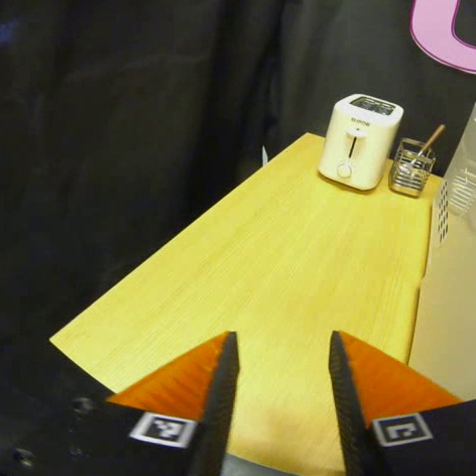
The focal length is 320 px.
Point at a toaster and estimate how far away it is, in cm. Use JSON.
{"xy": [360, 140], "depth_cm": 56.3}
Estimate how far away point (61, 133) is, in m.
0.334
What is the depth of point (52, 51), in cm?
27.1
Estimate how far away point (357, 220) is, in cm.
52.9
